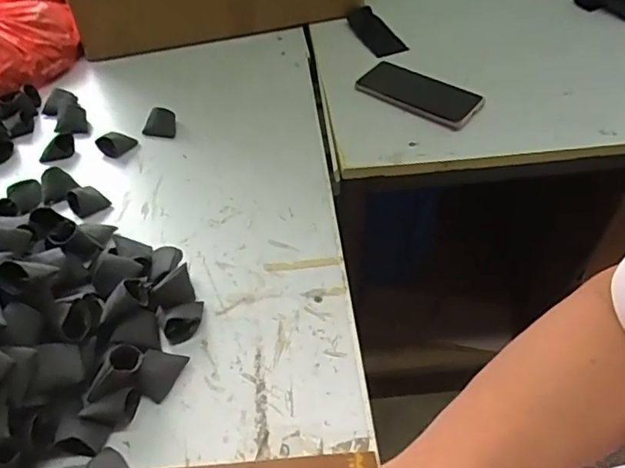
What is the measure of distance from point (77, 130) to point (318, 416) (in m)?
0.491

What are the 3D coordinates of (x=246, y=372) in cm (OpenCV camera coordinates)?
(-5.8, 12.2, 47.8)

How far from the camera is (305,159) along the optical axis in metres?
0.676

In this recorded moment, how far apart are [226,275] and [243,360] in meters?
0.102

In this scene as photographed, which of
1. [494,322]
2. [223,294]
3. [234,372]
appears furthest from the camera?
[494,322]

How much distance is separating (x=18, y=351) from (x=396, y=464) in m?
0.329

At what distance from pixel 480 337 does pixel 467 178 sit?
53.0 centimetres

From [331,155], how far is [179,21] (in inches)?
20.29

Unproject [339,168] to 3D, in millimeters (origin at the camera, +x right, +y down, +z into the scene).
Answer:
(32, -78, 652)

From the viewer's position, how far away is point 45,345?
43.9 cm

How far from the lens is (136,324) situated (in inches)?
19.48

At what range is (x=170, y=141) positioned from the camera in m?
0.690

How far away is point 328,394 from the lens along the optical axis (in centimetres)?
46.4

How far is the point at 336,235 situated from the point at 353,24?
0.418 m

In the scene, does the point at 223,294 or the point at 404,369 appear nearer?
the point at 223,294

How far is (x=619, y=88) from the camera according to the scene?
76.0cm

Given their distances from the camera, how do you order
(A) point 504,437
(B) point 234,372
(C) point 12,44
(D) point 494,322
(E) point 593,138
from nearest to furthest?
(A) point 504,437, (B) point 234,372, (E) point 593,138, (C) point 12,44, (D) point 494,322

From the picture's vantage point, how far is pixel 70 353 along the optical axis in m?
0.444

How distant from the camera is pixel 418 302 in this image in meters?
1.128

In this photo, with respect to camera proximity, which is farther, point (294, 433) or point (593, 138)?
point (593, 138)

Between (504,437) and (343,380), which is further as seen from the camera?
(343,380)

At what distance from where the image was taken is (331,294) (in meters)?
0.534

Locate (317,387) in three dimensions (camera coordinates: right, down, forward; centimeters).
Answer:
(0.5, 13.3, 46.9)
